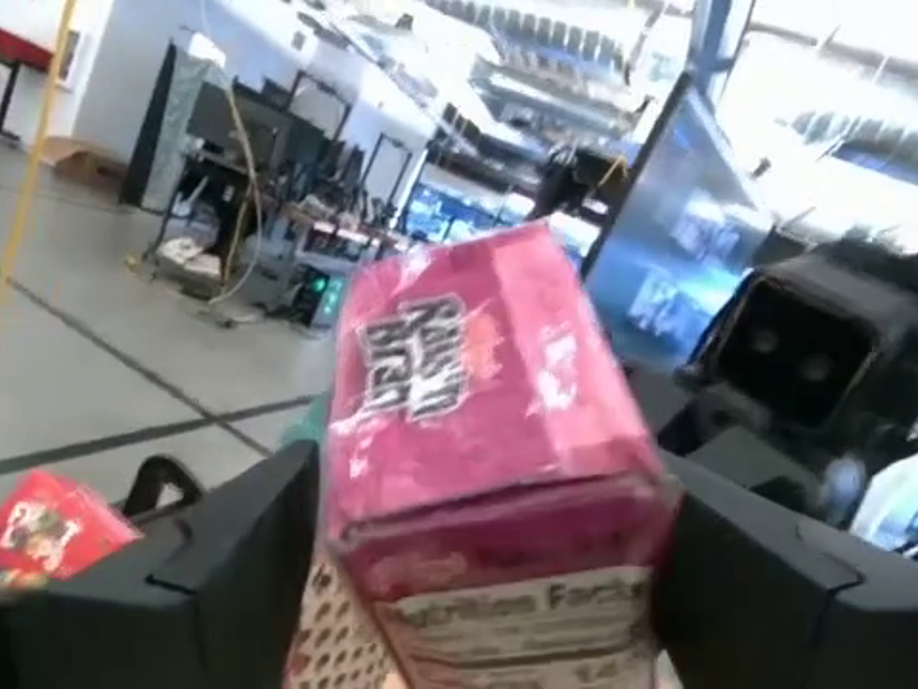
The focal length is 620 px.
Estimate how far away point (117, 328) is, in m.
3.197
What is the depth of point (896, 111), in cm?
357.2
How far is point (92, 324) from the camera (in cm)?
311.2
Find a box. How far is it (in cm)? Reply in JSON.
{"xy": [484, 422], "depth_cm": 8.4}
